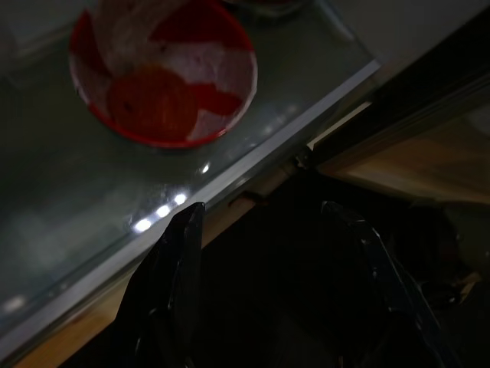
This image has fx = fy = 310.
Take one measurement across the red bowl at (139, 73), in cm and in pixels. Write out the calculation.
Actual size: about 14.2 cm
Opposite edges: (71, 73), (256, 73)
Size in pixels = 256 - 71 = 185 px
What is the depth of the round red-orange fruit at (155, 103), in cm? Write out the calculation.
Actual size: about 8.3 cm
Opposite edges: (112, 84), (195, 122)
Size in pixels = sqrt((195 - 112)^2 + (122 - 84)^2) = 91 px
Depth = focal length * actual size / size in pixels = 310 * 8.3 / 91 = 28.3 cm
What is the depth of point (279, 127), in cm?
35.9
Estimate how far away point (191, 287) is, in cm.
8.2
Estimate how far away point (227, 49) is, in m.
0.286
